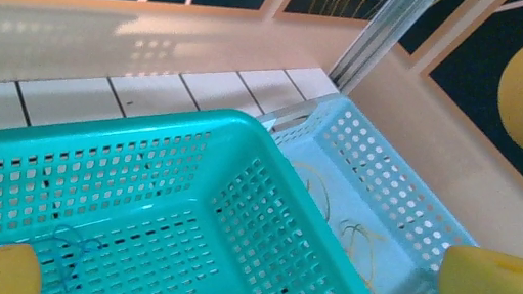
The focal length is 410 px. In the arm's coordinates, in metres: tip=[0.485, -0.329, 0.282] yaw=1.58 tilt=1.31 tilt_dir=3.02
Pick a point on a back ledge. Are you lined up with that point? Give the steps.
Back ledge: pixel (71, 101)
Spot straight below the gripper: below the image
Error right in the image ≈ -0.071 m
Error up in the image ≈ 0.281 m
Image right, in the arm's axes = (cos(yaw), sin(yaw)) = (cos(1.58), sin(1.58)) = (-0.009, 1.000)
Image up, in the arm's axes = (-sin(yaw), cos(yaw)) = (-1.000, -0.009)
Move = error right × image right + error up × image up = -0.071 × (-0.009, 1.000) + 0.281 × (-1.000, -0.009) = (-0.280, -0.074) m
New position = tip + move = (0.485, -0.329) + (-0.280, -0.074) = (0.205, -0.403) m
Length of the move = √((-0.280)² + (-0.074)²) = 0.290 m
Lined up (within 0.02 m)? 0.290 ≥ 0.02, so no
